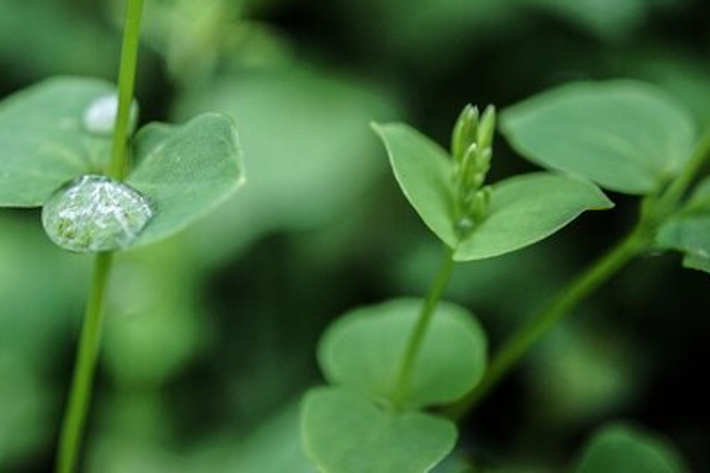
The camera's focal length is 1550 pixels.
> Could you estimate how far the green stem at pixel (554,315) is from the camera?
Around 118 millimeters.
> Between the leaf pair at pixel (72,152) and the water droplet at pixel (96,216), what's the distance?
About 15 millimeters.
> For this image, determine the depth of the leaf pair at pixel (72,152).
The depth is 120 millimeters.
